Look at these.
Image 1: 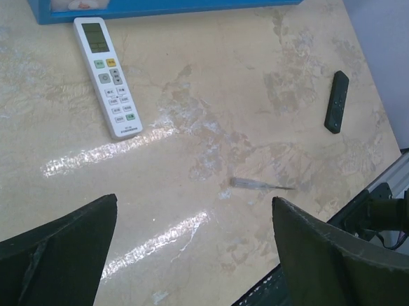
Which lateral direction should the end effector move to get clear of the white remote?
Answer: Right
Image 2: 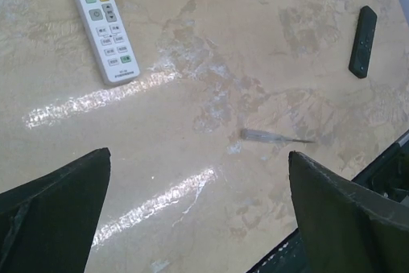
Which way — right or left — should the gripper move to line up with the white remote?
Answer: Left
